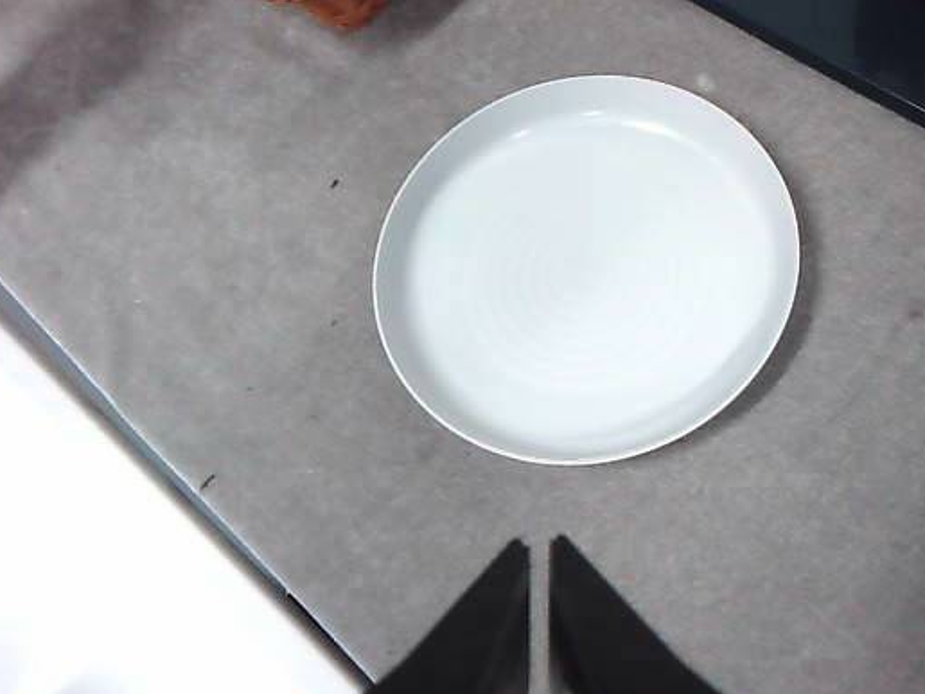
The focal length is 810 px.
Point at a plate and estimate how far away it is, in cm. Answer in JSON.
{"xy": [586, 265], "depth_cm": 36.5}
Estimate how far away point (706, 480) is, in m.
0.33
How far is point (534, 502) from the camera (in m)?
0.34
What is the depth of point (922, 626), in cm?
29.4
